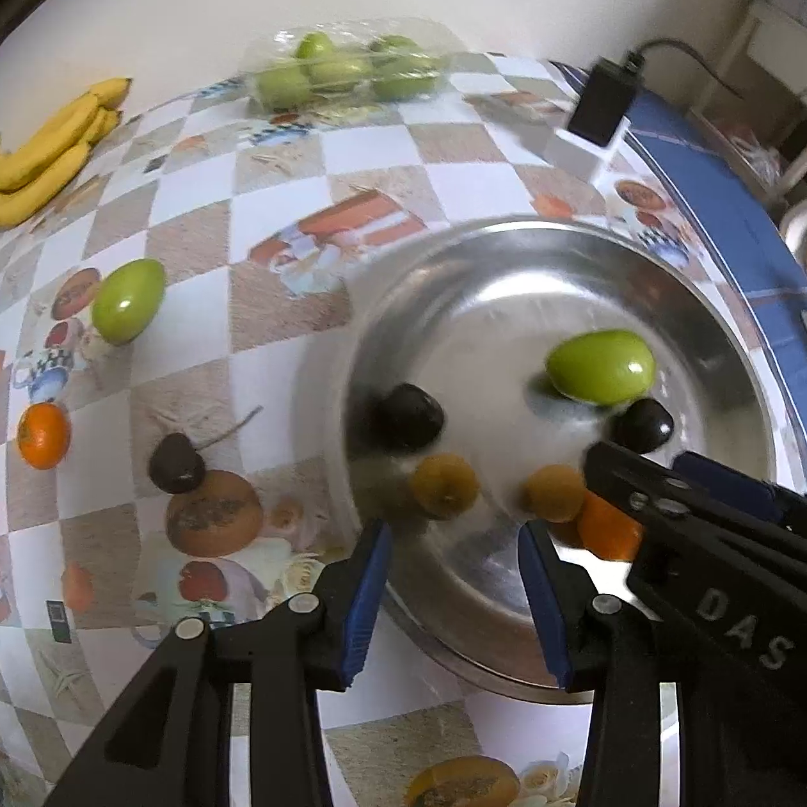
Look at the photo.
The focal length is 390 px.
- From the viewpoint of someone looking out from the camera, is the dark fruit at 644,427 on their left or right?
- Right
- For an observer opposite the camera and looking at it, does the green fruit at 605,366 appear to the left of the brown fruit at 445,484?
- Yes
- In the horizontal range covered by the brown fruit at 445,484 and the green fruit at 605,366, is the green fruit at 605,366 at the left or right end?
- Right
